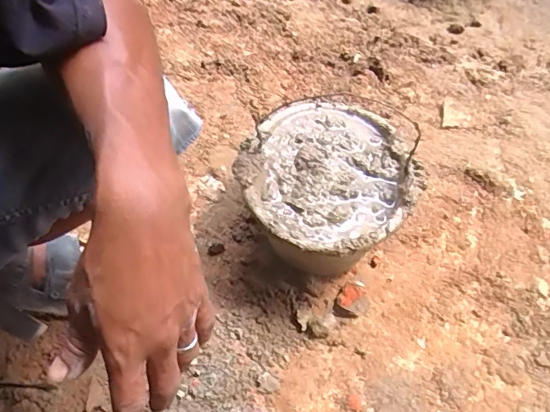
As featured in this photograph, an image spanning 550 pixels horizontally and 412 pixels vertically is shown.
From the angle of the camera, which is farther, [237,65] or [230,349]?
[237,65]

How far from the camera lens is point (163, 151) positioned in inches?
10.99

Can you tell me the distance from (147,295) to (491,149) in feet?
2.317

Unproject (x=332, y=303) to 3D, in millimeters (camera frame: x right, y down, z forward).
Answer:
(81, 137, 638)

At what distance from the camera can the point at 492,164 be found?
73.9 centimetres

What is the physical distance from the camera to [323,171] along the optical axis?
587 mm

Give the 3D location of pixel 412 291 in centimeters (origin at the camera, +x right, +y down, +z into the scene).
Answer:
(19.7, 12.2, 65.1)

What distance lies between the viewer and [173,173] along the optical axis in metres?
0.276

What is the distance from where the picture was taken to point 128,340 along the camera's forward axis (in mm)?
259

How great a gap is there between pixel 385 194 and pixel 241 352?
0.275 meters

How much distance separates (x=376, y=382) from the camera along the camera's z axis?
0.577 m

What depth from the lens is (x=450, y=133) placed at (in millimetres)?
809

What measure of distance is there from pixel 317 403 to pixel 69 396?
30.2 centimetres

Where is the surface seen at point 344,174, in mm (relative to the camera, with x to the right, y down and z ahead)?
(90, -41, 587)

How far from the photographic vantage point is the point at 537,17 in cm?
117.8

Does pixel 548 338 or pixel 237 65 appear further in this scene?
pixel 237 65

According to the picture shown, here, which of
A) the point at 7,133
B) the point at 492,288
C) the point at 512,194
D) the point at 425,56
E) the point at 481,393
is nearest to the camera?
the point at 7,133

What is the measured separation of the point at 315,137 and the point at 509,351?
383 mm

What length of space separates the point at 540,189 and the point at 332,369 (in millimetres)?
448

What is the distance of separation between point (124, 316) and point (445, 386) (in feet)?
1.537

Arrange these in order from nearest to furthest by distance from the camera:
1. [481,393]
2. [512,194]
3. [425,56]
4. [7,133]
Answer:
1. [7,133]
2. [481,393]
3. [512,194]
4. [425,56]

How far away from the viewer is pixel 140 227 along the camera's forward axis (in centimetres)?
25.3

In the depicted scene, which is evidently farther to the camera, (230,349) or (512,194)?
(512,194)
